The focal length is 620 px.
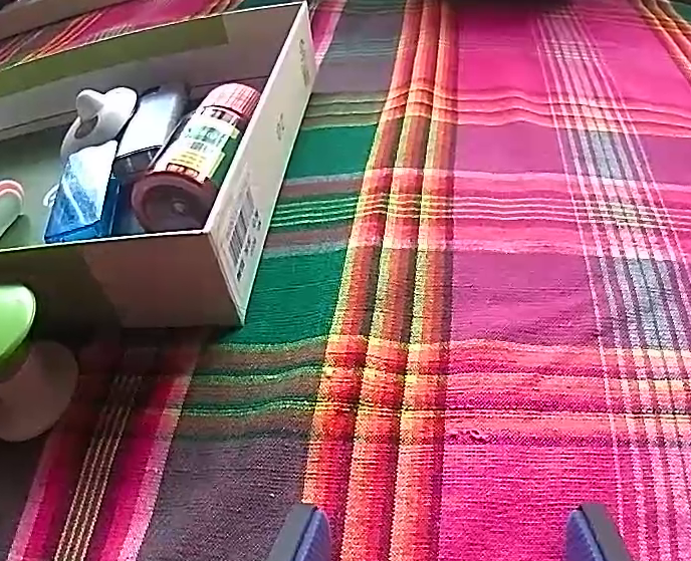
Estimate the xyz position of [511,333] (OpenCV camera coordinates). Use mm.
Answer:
(42, 13, 154)

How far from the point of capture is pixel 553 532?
4.50 inches

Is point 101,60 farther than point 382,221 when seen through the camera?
Yes

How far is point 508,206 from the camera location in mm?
192

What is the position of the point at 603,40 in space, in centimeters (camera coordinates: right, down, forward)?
(13.0, -13.2, 29.1)

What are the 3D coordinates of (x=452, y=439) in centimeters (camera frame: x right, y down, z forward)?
(2.4, 3.6, 13.4)

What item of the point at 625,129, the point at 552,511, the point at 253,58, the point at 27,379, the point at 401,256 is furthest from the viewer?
the point at 253,58

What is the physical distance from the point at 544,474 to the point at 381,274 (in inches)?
2.89

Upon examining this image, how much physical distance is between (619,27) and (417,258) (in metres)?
0.229

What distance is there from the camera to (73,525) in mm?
132

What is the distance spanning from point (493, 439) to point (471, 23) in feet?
0.831

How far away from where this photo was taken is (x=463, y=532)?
4.64 inches

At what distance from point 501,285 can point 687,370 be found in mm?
56

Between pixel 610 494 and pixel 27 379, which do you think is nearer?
pixel 610 494

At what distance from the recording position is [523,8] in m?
0.329

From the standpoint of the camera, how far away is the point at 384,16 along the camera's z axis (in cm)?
33.0

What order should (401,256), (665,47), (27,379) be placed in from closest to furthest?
1. (27,379)
2. (401,256)
3. (665,47)

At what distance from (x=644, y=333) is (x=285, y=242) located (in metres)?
0.109

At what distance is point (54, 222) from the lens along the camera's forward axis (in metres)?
0.192

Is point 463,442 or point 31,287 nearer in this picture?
point 463,442

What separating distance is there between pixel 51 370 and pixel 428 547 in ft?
0.369

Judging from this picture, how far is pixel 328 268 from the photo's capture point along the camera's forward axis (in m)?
0.180

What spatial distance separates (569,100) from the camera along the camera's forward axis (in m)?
0.240
